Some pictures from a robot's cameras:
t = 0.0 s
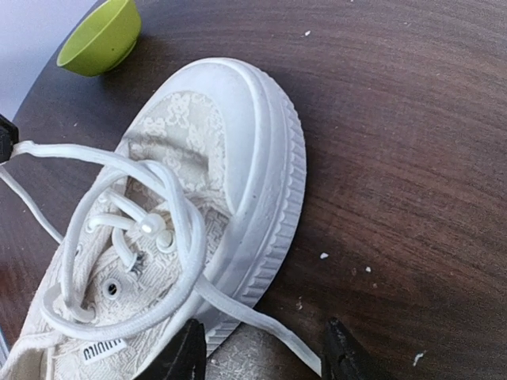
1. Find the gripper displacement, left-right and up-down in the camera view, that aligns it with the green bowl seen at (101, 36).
Left: 150 mm; up: 141 mm
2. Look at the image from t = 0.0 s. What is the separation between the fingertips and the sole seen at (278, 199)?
52 mm
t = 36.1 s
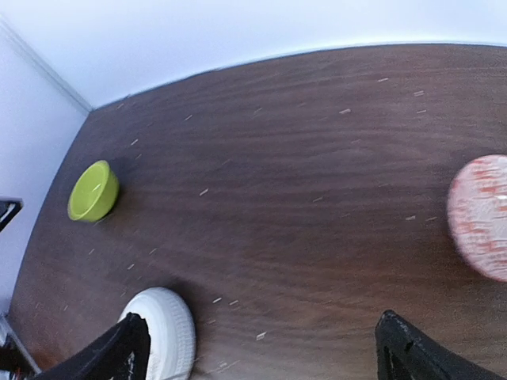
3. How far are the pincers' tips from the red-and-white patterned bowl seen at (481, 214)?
250 mm
